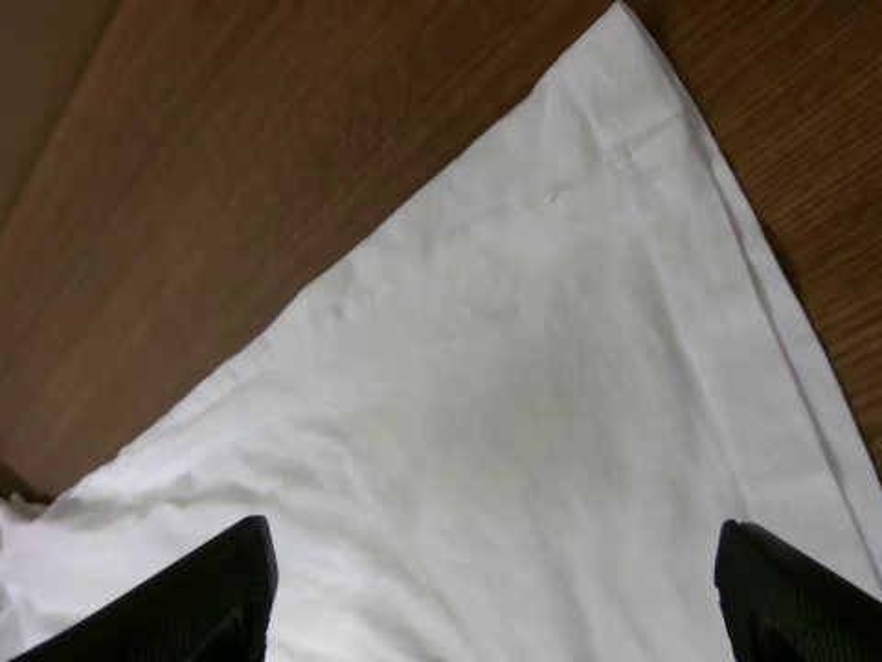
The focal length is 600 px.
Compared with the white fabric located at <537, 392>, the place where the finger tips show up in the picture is lower.
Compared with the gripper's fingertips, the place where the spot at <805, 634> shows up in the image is lower.
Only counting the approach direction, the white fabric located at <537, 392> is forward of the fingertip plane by 11 cm.
